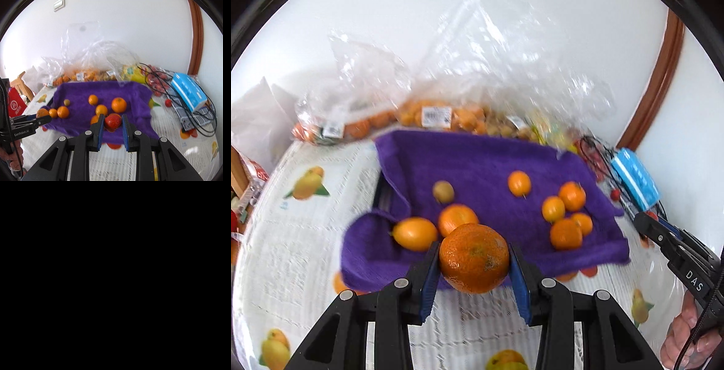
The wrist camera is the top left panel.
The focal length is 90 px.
Which is farther away in this picture, the small glossy red tomato-like fruit at (113, 122) or the spot at pixel (64, 81)?
The spot at pixel (64, 81)

what is distance of the spot at pixel (96, 137) to the camera
Around 2.9 inches

I'm wondering how far the small glossy red tomato-like fruit at (113, 122) is from the spot at pixel (126, 84).
Around 8.7 inches

Tell me the distance from the viewpoint to the spot at pixel (54, 112).
Around 9.1 inches

How far away does the spot at pixel (124, 24) sit from the point where this was shot?
Around 12.4 inches

